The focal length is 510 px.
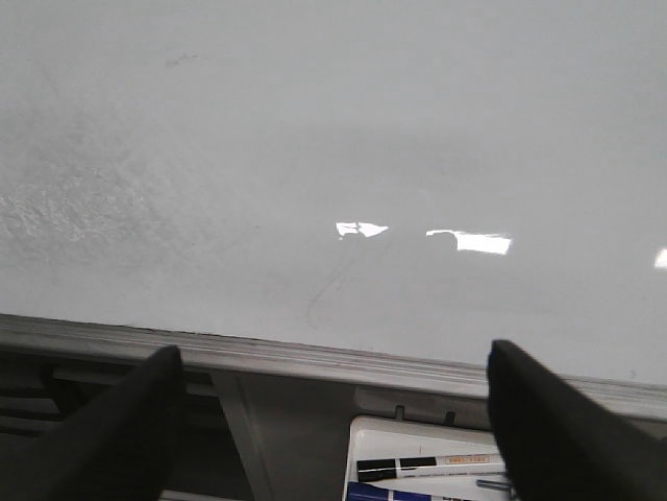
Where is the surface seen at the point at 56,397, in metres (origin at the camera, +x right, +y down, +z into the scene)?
(-0.251, 0.140, 0.460)

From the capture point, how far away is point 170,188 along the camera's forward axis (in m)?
0.307

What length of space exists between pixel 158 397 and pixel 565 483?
7.0 centimetres

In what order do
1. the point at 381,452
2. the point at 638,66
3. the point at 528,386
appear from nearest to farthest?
the point at 528,386 → the point at 638,66 → the point at 381,452

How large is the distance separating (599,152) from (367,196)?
0.403 feet

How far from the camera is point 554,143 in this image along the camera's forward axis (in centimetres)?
26.9

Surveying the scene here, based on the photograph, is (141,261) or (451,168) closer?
(451,168)

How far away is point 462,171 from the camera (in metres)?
0.279

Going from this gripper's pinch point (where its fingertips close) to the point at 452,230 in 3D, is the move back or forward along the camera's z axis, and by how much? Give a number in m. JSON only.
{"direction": "forward", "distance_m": 0.167}

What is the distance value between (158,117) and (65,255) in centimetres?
10.6

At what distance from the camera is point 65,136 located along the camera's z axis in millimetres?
313

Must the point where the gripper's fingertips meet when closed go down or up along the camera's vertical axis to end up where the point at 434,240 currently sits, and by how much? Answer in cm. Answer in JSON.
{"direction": "up", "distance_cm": 3.1}

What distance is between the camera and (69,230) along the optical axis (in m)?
0.320

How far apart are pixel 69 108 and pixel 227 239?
124 mm

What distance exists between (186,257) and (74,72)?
0.419ft

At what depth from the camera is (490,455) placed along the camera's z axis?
40.5 cm

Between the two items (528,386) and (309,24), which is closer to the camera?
(528,386)

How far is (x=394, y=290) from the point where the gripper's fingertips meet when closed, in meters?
0.179

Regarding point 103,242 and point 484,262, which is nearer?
point 484,262

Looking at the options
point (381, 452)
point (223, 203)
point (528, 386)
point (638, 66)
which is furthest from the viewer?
point (381, 452)

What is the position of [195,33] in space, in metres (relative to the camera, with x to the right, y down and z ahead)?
(-0.081, -0.117, 0.292)

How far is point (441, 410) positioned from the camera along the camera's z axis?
401 millimetres

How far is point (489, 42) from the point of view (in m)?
0.267

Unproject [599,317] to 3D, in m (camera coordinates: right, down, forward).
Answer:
(0.142, 0.042, 0.279)

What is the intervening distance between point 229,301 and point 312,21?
0.547 feet

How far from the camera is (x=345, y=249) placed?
295 millimetres

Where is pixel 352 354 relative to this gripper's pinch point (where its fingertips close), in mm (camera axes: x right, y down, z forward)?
(8, 36, 183)
